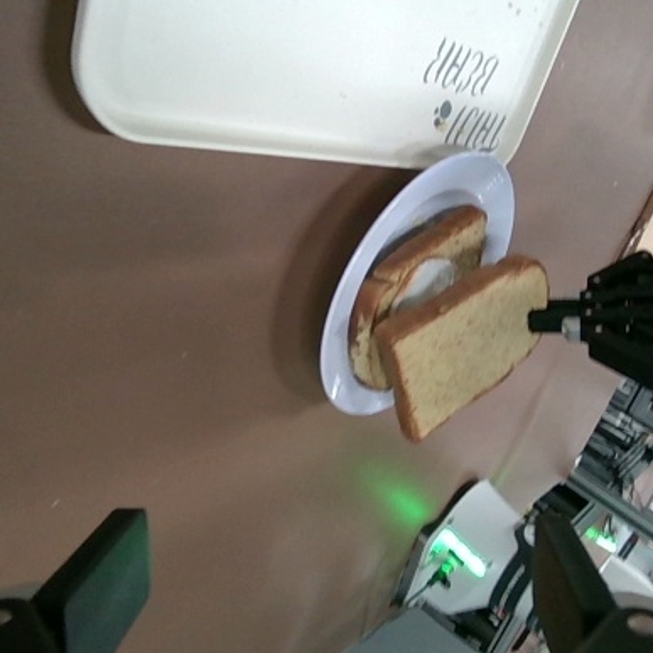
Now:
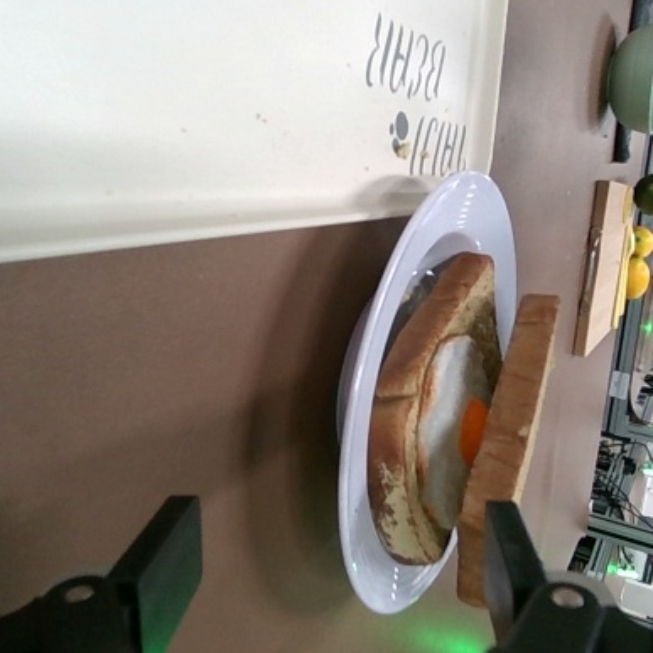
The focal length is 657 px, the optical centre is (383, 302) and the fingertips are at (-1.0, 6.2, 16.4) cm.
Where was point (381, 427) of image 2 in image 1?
[366, 293]
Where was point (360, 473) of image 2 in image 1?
[344, 314]
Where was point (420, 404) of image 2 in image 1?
[399, 289]
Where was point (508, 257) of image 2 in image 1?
[507, 219]
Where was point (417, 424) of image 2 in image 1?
[392, 300]
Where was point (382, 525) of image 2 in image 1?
[351, 352]
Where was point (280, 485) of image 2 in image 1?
[297, 320]
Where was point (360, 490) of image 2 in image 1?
[341, 323]
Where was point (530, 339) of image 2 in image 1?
[489, 272]
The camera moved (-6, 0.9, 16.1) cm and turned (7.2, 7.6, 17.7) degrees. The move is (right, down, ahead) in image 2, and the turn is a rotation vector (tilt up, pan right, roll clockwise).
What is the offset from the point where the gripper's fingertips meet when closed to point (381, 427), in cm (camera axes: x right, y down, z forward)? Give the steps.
Match in image 1: (366, 293)
Lens distortion: small
Without the rotation = (366, 293) rotated by (-7.2, -7.6, -17.7) degrees = (290, 394)
Disparity in x = 290 - 381 = -91 px
Pixels from centre = 290 - 383 = -93 px
Depth = (focal length · move right - pixels from centre · move ahead) / disparity = (657 · (-6) - (-93) · 16.1) / (-91) = (-3942 - (-1497.3)) / (-91) = -2444.7 / (-91) = 26.9 cm
Right of the camera = (x - centre x) · depth / focal length = (381 - 383) · 26.9 / 657 = -0.1 cm
Down from the camera = (y - centre y) · depth / focal length = (427 - 302) · 26.9 / 657 = 5.1 cm
Offset = (right, down, depth) - fingertips = (-0.1, 5.1, 26.9) - (-1.0, 6.2, 16.4) = (0.9, -1.1, 10.5) cm
Between the fingers? no
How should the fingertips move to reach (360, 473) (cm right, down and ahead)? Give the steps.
Match in image 1: (344, 314)
Lens distortion: small
Without the rotation = (344, 314) rotated by (-7.2, -7.6, -17.7) degrees = (274, 422)
Disparity in x = 274 - 360 = -86 px
Pixels from centre = 274 - 383 = -109 px
Depth = (focal length · move right - pixels from centre · move ahead) / disparity = (657 · (-6) - (-109) · 16.1) / (-86) = (-3942 - (-1754.9)) / (-86) = -2187.1 / (-86) = 25.4 cm
Right of the camera = (x - centre x) · depth / focal length = (360 - 383) · 25.4 / 657 = -0.9 cm
Down from the camera = (y - centre y) · depth / focal length = (473 - 302) · 25.4 / 657 = 6.6 cm
Offset = (right, down, depth) - fingertips = (-0.9, 6.6, 25.4) - (-1.0, 6.2, 16.4) = (0.1, 0.4, 9.0) cm
Between the fingers? no
